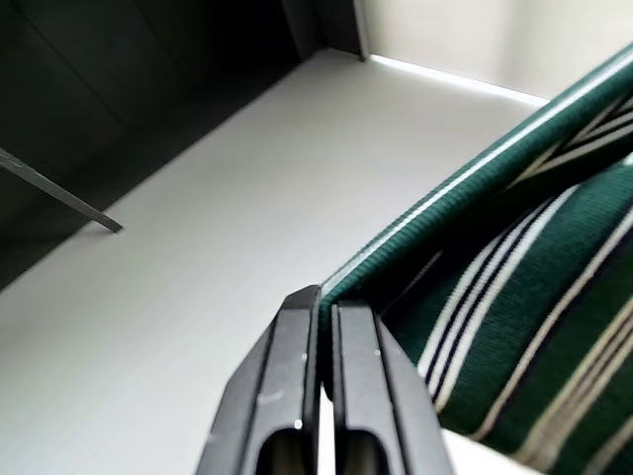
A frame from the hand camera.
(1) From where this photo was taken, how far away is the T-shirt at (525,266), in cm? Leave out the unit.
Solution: 8.9
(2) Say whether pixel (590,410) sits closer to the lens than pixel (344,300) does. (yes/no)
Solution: No.
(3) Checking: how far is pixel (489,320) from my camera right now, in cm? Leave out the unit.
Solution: 9.1
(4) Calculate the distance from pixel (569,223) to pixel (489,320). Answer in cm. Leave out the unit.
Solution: 3.7
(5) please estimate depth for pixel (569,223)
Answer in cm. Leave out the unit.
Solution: 8.9
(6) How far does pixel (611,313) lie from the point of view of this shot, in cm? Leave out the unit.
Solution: 9.4
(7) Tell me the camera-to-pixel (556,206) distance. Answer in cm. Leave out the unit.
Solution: 8.7
